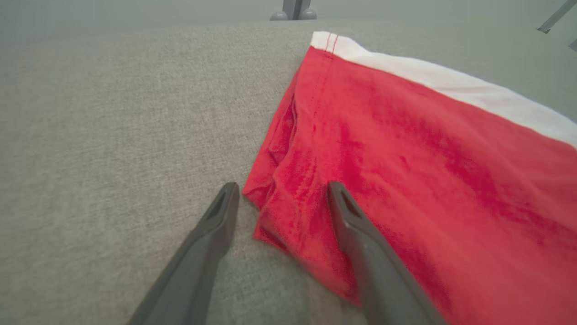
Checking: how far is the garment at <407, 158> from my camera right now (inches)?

approx. 4.7 in

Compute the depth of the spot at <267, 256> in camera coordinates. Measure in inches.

approx. 3.5 in

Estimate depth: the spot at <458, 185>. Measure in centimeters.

approx. 11.3 cm

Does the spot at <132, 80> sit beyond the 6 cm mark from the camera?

yes

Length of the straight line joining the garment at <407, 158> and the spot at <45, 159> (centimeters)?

approx. 17.6 cm

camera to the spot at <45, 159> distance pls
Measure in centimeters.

approx. 9.7 cm

